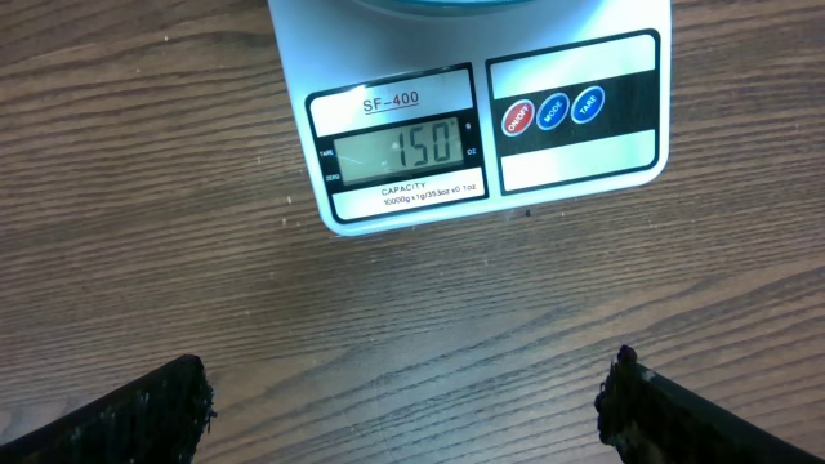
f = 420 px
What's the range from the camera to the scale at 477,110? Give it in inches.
6.7 inches

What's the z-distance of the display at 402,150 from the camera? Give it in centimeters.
17.5 centimeters

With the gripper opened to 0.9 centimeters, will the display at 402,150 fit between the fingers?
No

